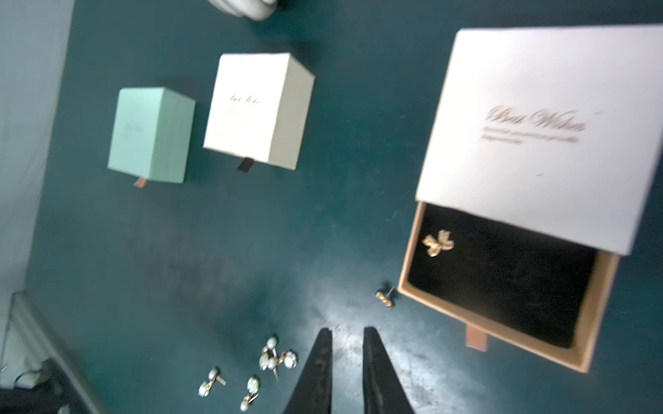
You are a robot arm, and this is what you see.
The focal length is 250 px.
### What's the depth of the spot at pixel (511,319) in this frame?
138 mm

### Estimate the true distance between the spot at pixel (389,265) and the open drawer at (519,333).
84 mm

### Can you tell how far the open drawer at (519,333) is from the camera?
135 mm

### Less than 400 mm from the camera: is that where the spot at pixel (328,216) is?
yes

